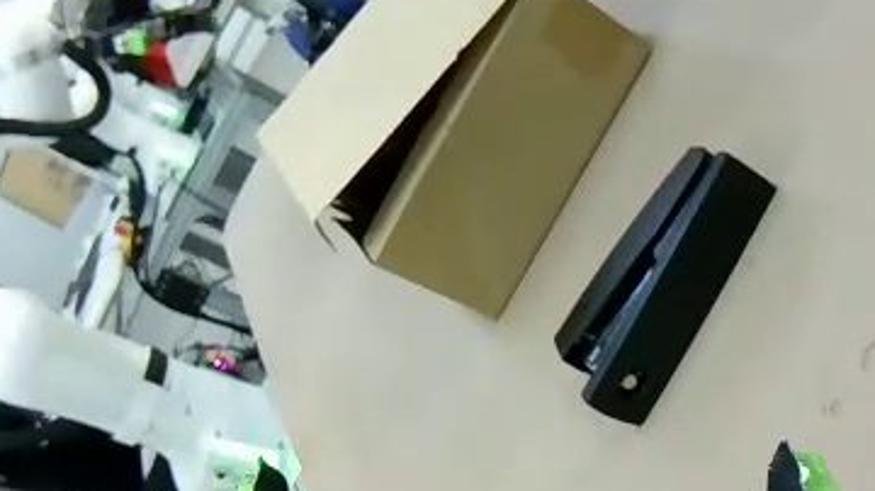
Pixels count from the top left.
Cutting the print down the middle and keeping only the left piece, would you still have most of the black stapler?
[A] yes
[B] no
B
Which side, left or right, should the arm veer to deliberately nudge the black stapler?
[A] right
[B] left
A
